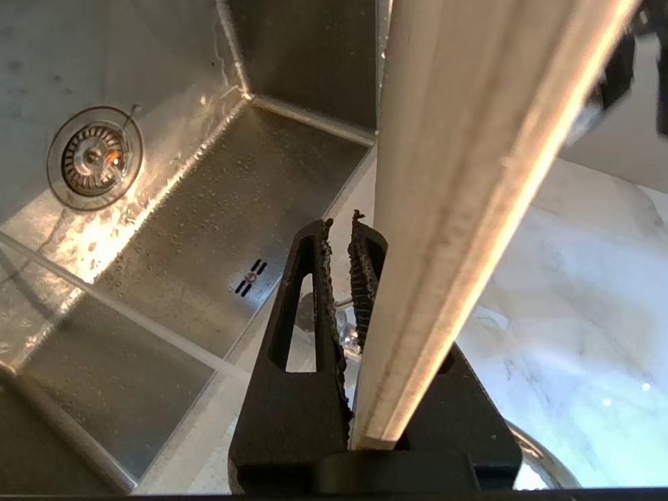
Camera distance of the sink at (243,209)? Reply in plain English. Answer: In this image, the depth of the sink at (243,209) is roughly 557 mm.
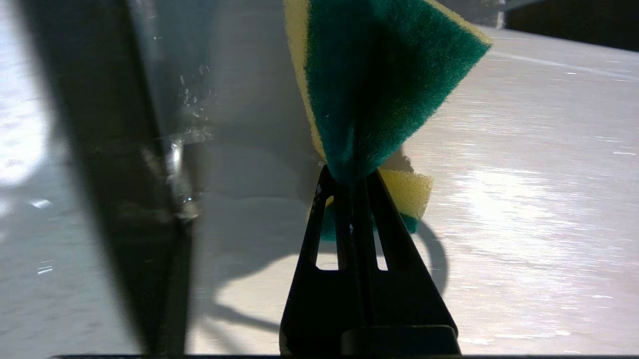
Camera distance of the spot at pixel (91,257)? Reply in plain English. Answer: In this image, the depth of the spot at pixel (91,257) is roughly 177 mm.
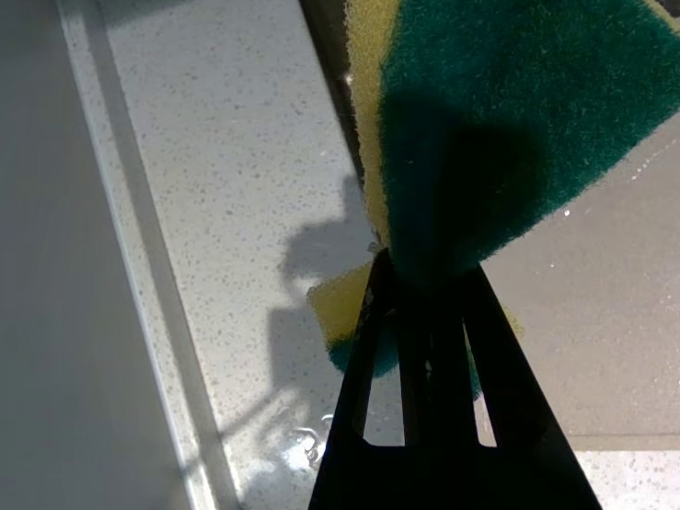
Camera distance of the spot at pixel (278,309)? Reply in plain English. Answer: In this image, the depth of the spot at pixel (278,309) is roughly 459 mm.
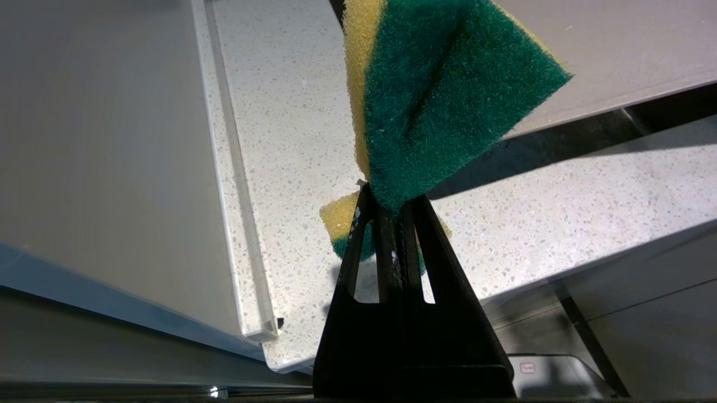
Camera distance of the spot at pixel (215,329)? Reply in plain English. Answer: In this image, the depth of the spot at pixel (215,329) is roughly 239 mm.
